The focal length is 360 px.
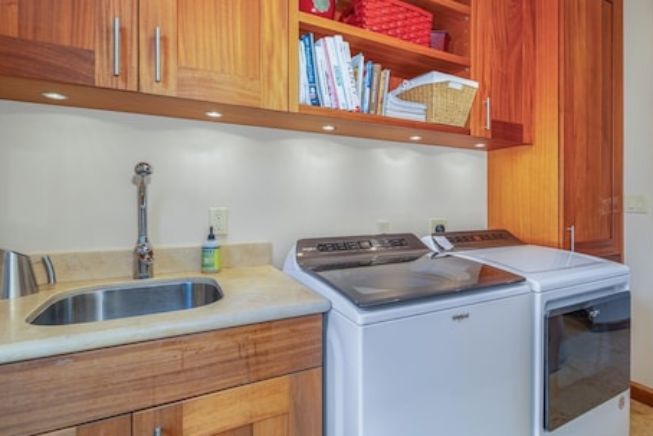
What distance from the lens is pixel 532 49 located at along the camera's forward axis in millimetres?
1765

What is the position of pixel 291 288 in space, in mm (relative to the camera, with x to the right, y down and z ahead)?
(-107, 224, 1219)

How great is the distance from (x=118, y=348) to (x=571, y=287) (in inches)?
57.4

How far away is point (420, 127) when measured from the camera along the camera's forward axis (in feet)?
4.99

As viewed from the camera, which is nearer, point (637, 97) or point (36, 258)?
point (36, 258)

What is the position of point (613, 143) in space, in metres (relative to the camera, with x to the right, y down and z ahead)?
(1.68, -0.44, 1.94)

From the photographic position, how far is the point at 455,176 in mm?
2038

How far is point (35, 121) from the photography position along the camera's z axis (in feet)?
4.27

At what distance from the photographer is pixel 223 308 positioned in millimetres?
1011

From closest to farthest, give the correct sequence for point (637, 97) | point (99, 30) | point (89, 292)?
point (99, 30) → point (89, 292) → point (637, 97)

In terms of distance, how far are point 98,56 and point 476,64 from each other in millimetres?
1485

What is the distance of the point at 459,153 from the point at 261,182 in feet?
3.85

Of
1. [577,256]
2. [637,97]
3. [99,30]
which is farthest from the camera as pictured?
[637,97]

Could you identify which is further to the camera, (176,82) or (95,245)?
(95,245)

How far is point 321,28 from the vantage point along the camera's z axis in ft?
4.29

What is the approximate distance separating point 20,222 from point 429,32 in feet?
5.64

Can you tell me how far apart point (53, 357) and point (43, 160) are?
2.61ft

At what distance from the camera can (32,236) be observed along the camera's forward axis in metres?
1.32

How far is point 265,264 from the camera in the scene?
5.29 ft

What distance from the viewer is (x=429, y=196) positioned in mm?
1981

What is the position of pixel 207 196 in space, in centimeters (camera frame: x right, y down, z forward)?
(-48, -10, 153)

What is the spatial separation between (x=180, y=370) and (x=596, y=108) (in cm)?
228

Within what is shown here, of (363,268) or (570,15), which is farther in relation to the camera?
(570,15)
